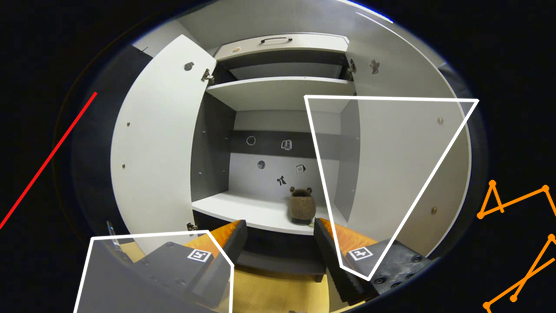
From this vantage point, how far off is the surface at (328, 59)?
35.3 cm.

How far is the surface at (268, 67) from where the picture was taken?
45.6 cm.

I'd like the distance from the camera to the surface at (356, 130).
35.7 cm.

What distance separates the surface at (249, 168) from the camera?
62.2 cm.

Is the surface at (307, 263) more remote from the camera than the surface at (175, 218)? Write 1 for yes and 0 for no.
1

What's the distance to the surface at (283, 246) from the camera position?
44.9 cm.

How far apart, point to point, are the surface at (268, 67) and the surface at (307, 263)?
85.2 cm.

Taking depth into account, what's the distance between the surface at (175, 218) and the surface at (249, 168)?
40.6 cm.

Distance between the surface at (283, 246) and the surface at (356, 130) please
54.0 cm.

